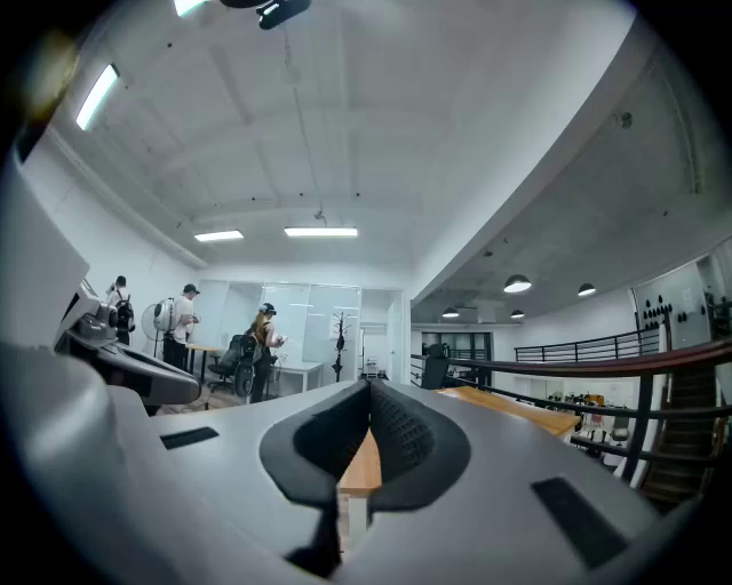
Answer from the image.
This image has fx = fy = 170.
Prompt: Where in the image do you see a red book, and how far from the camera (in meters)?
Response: I can't see the red book here.

Prompt: What is the distance between the camera and pixel x=220, y=312?
Response: ~3.83 m.

Prompt: Of pixel x=288, y=331 and pixel x=269, y=170, which lies nearer to the camera?
Response: Pixel x=269, y=170.

